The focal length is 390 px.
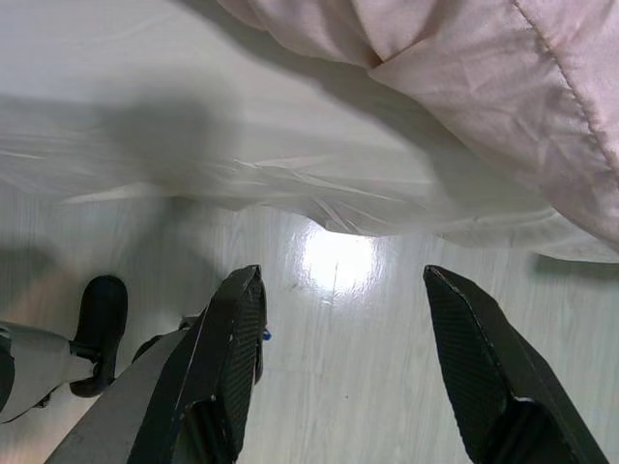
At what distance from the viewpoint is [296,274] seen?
0.685m

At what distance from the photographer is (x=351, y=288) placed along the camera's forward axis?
2.257ft

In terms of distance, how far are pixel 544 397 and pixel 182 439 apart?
6.2cm

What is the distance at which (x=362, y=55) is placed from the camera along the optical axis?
16.0cm

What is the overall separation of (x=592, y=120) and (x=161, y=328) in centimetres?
66.1

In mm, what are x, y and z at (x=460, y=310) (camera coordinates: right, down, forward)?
(35, 20, 88)

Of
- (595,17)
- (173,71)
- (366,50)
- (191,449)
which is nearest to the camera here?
(191,449)

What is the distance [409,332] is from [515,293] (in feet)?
0.650

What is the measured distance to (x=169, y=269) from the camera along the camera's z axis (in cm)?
64.2

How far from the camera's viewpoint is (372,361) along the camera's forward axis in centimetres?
69.2

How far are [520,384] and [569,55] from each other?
9.9 centimetres

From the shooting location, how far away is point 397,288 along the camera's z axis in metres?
0.691

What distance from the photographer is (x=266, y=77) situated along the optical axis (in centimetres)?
20.9

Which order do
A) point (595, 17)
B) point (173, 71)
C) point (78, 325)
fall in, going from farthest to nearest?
point (78, 325) → point (173, 71) → point (595, 17)

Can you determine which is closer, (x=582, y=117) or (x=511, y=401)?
(x=511, y=401)

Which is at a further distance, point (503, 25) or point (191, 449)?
point (503, 25)

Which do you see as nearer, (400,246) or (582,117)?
(582,117)

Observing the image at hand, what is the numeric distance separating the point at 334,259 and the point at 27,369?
455 mm

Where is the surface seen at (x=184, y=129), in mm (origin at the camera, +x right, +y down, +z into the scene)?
(-75, -58, 230)

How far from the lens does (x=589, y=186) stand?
0.137 metres

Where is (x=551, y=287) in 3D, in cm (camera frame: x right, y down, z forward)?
(43.1, 11.0, 67.4)

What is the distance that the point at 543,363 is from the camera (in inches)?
2.80

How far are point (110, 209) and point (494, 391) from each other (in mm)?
662
